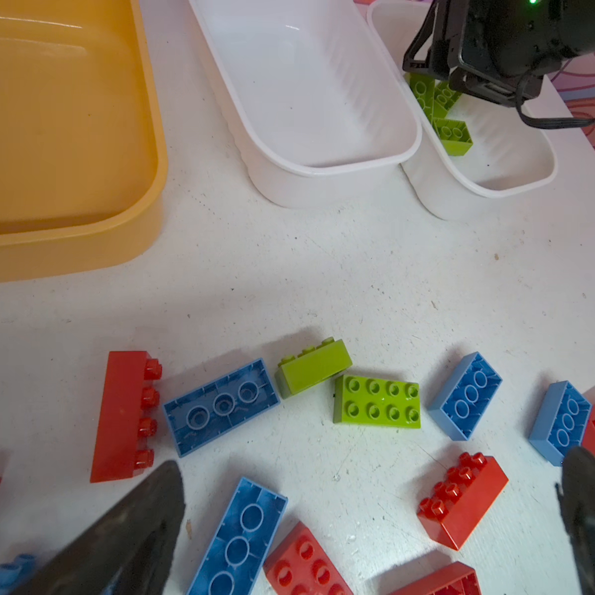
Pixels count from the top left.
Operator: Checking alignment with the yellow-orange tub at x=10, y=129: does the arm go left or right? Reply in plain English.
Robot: Measured against the claw, the yellow-orange tub at x=10, y=129 lies left.
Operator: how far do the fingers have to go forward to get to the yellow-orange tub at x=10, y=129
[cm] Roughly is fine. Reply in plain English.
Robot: Looking down the gripper's axis, the fingertips are behind the yellow-orange tub at x=10, y=129 by 21cm.
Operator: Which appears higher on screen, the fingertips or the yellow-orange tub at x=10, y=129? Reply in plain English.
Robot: The yellow-orange tub at x=10, y=129 is higher in the frame.
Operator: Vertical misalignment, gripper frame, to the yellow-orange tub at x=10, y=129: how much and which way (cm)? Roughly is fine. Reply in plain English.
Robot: In the gripper's frame, the yellow-orange tub at x=10, y=129 sits relative to its pointing line, up or down, at 8cm up.
